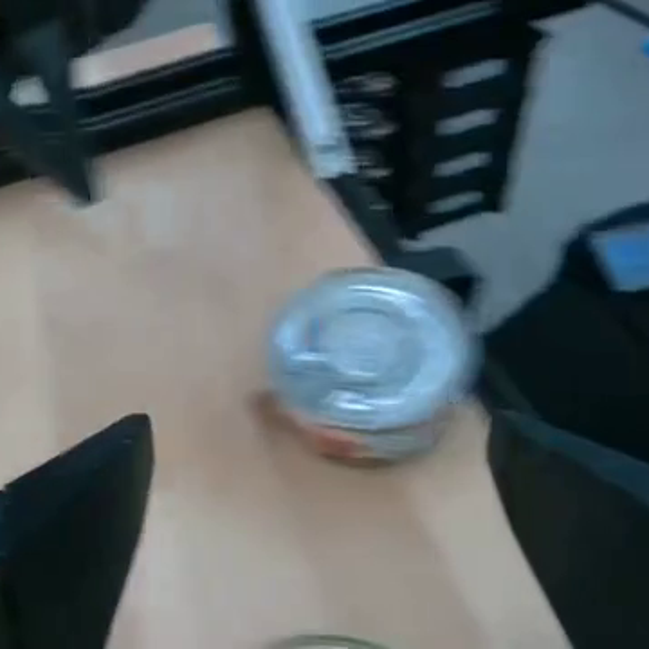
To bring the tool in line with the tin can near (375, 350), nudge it right.
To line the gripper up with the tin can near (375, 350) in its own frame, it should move 3 cm right and 4 cm down.
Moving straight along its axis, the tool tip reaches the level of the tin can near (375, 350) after 13 cm.
